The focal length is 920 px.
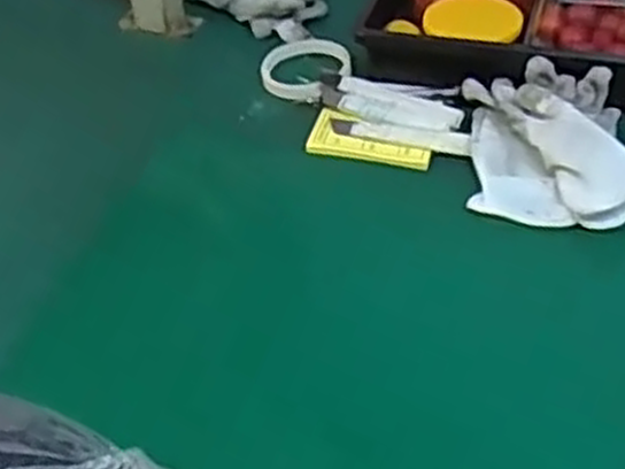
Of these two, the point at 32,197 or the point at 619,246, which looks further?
the point at 32,197

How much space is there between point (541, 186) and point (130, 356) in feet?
1.145

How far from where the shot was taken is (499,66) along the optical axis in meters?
0.828

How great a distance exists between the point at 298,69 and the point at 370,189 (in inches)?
7.78

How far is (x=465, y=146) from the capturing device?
791 mm

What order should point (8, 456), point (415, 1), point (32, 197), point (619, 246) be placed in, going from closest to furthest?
point (8, 456) → point (619, 246) → point (32, 197) → point (415, 1)

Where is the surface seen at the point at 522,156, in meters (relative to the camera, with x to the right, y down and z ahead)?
(0.173, -0.064, 0.768)

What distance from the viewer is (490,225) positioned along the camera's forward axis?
28.63 inches

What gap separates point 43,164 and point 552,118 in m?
0.442

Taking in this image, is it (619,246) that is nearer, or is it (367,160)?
(619,246)

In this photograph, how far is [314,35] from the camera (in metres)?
0.961

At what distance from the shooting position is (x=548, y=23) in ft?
2.718

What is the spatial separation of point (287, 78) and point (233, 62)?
0.072 meters

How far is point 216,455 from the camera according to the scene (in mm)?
553

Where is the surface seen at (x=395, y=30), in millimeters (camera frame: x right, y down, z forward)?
(79, -195, 878)

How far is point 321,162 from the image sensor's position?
792 mm

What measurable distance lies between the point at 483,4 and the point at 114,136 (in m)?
0.364

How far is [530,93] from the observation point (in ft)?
2.618

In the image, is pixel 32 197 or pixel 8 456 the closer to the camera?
pixel 8 456

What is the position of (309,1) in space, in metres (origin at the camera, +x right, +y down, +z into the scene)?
(-0.003, -0.247, 0.972)

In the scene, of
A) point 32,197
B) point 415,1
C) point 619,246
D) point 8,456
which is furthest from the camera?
point 415,1

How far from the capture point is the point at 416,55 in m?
0.862

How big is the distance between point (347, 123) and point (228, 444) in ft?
1.164
